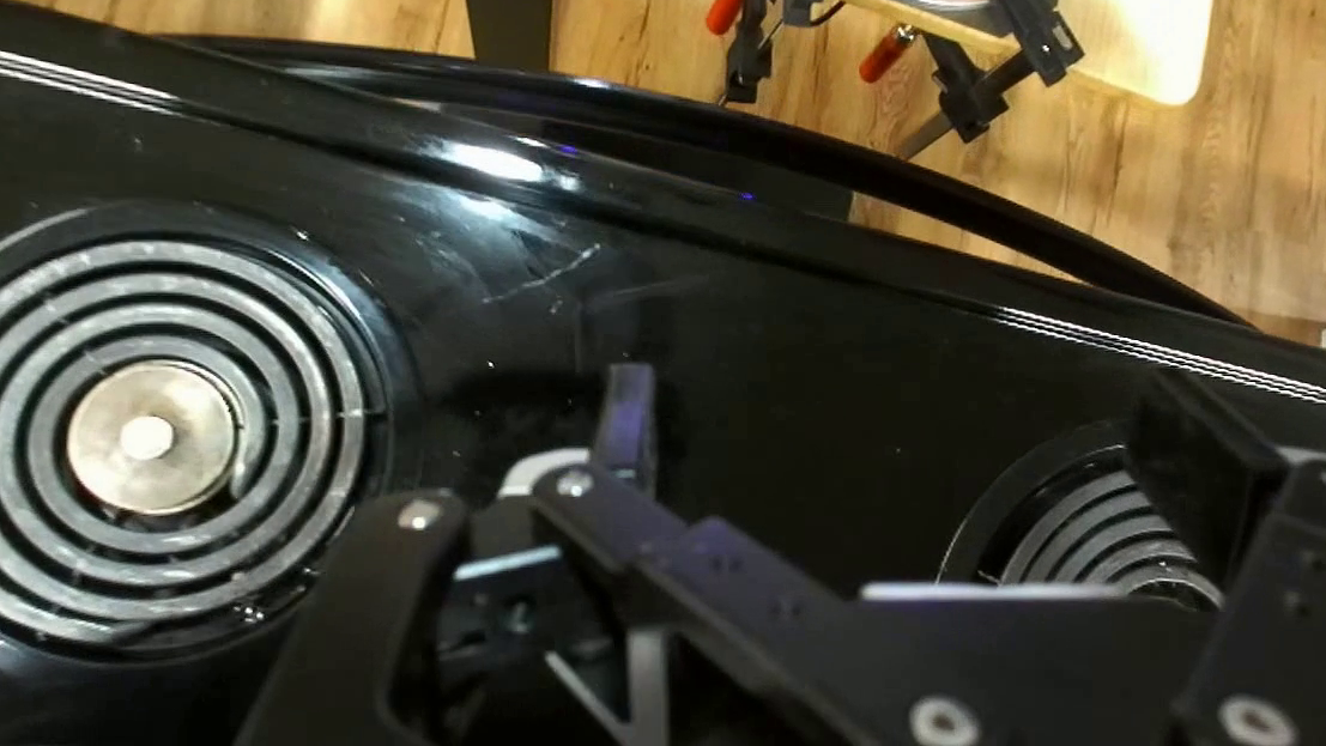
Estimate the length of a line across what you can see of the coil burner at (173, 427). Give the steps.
True size ≈ 15.6 cm
Edges: (173, 240), (173, 647)
Size in pixels = 647 - 240 = 407 px
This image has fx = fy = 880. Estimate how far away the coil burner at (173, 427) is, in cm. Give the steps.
Depth = focal length * true size / size in pixels = 880 * 15.6 / 407 = 33.7 cm
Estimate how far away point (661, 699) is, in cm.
9.9
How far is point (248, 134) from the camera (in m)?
0.35
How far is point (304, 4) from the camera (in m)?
1.19
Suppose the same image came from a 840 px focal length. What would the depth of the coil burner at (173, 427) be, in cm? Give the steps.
Depth = focal length * true size / size in pixels = 840 * 15.6 / 407 = 32.2 cm
